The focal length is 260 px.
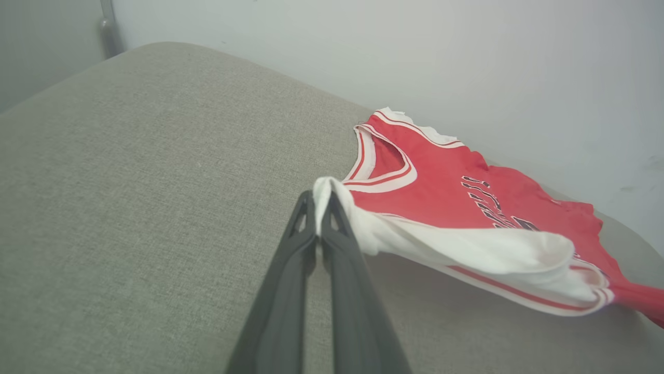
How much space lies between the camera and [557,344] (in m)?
0.239

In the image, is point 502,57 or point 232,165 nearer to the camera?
point 232,165

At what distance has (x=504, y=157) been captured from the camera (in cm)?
65.8

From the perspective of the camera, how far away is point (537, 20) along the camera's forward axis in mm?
455

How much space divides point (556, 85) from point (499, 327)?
0.552 meters

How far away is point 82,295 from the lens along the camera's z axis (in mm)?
154

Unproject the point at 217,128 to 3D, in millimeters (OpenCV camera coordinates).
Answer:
(-125, -56, 283)

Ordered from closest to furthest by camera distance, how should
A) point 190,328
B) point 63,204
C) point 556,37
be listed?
point 190,328
point 63,204
point 556,37

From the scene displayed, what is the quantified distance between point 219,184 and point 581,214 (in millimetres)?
538

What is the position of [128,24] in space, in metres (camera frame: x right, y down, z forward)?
(-0.503, -0.384, 0.611)

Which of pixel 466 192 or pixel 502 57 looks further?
pixel 502 57

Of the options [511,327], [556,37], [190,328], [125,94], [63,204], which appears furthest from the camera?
[556,37]

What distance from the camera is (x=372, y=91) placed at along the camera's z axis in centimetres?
60.4

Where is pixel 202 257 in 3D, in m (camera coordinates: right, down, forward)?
(-0.096, 0.059, 0.189)

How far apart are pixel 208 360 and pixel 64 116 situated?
270mm

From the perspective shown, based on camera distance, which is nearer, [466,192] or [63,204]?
[63,204]

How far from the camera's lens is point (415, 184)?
0.304m

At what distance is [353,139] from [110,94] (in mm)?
289

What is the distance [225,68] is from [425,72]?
16.09 inches

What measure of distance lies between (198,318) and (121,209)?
0.351ft

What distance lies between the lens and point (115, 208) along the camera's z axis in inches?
7.67

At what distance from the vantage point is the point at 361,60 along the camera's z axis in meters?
0.562

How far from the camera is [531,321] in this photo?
0.804ft
